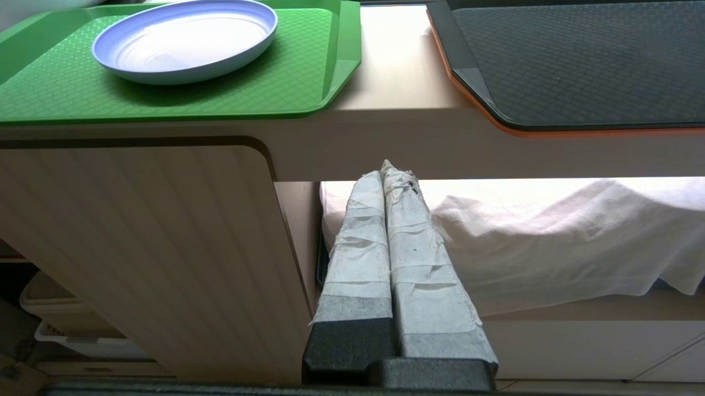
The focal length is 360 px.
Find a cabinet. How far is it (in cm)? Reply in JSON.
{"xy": [137, 248], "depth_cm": 49.4}
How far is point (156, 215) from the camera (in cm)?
43.8
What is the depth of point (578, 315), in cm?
68.4
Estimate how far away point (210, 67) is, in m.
0.332
